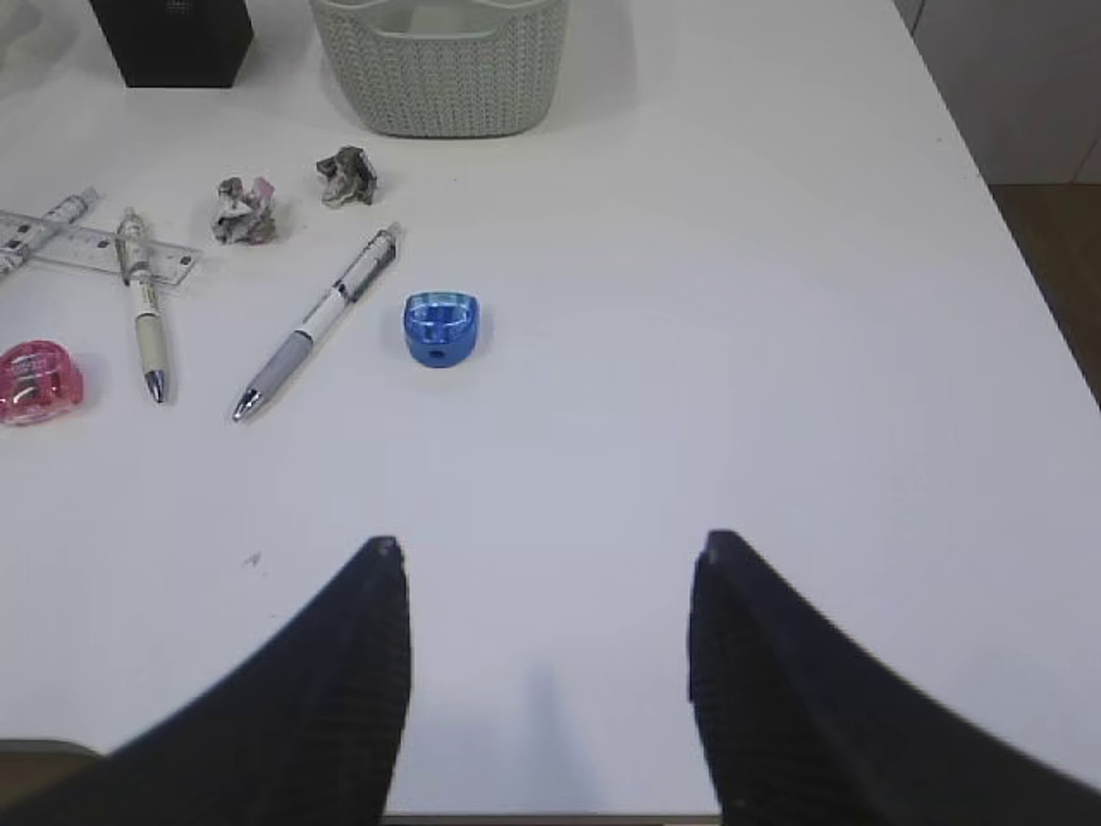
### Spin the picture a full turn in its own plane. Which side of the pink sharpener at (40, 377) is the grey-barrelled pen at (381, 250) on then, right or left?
right

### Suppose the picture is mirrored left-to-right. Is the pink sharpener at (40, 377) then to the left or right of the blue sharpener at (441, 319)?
right

